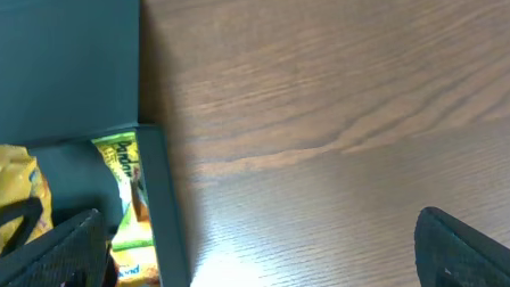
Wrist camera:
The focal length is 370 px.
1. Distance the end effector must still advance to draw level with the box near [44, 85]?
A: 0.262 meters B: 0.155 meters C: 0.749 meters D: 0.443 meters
A: 0.262 meters
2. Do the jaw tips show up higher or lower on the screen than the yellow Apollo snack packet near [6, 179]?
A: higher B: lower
B: lower
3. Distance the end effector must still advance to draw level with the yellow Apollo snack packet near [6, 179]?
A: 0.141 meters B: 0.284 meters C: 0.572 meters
A: 0.141 meters
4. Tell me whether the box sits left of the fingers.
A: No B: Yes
B: Yes
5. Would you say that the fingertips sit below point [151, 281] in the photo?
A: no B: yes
A: no
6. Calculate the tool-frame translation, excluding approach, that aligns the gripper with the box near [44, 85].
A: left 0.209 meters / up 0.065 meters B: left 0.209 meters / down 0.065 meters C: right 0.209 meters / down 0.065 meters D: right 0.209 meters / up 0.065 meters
B: left 0.209 meters / down 0.065 meters
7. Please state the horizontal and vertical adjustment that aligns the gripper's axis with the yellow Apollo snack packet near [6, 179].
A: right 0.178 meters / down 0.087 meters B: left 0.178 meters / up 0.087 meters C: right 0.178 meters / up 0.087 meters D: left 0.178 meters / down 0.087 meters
D: left 0.178 meters / down 0.087 meters
